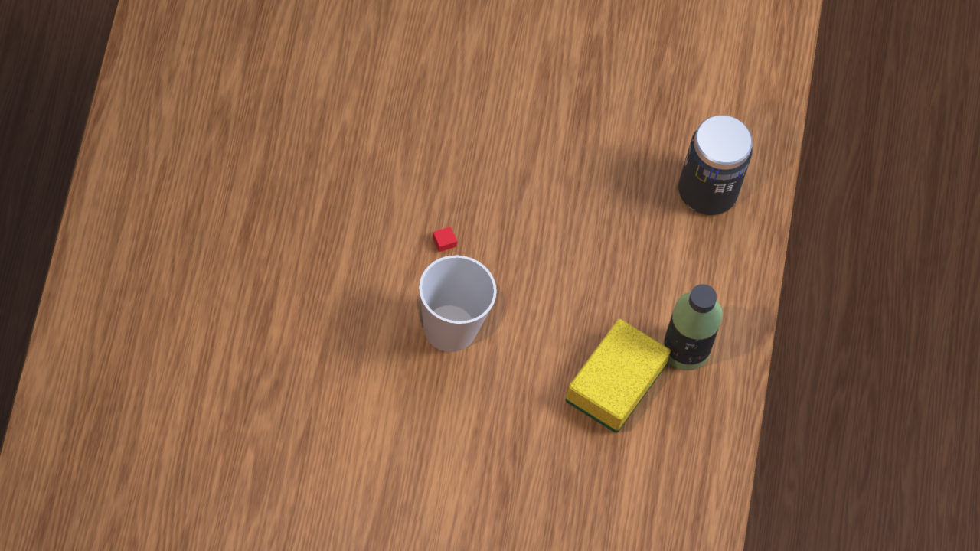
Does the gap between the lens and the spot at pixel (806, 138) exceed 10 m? No.
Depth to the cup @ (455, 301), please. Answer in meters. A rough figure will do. About 4.2 m.
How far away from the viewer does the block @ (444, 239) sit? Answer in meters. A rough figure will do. About 4.2 m.
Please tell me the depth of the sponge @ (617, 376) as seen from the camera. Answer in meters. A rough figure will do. About 4.1 m.
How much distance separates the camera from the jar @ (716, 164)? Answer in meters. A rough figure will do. About 4.2 m.
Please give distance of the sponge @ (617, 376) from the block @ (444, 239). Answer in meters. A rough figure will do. About 0.3 m.
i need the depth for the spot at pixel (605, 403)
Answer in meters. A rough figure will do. About 4.1 m.
